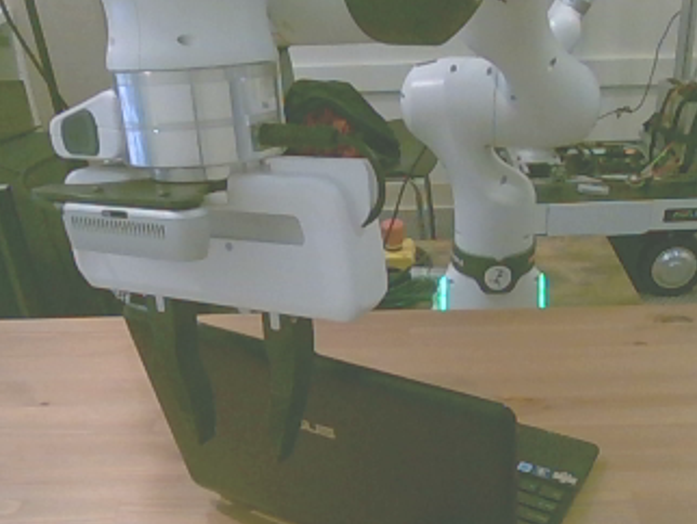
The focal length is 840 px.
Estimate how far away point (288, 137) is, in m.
0.410
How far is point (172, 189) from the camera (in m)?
0.426
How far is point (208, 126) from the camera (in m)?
0.400
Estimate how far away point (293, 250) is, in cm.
41.8
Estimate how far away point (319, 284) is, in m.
0.418
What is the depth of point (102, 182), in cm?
45.9
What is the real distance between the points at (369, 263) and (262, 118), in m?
0.088
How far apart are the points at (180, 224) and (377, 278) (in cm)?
11.4
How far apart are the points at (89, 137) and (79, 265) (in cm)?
9.0
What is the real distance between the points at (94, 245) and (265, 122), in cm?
14.0
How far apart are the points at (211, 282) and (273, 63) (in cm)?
11.7
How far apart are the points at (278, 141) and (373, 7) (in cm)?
8.7
